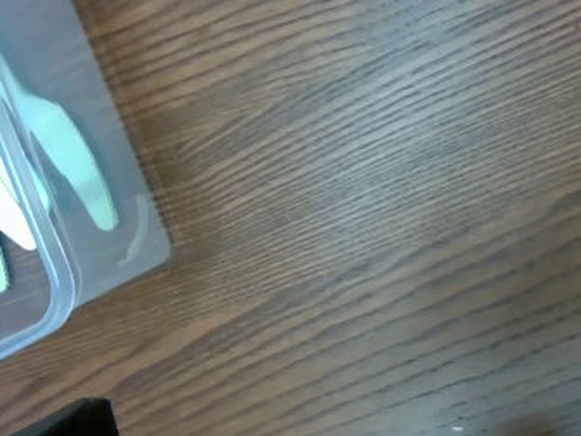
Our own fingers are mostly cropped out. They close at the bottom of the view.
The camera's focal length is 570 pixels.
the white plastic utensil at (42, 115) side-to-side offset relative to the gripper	left by 18 cm
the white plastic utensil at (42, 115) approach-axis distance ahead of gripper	23 cm
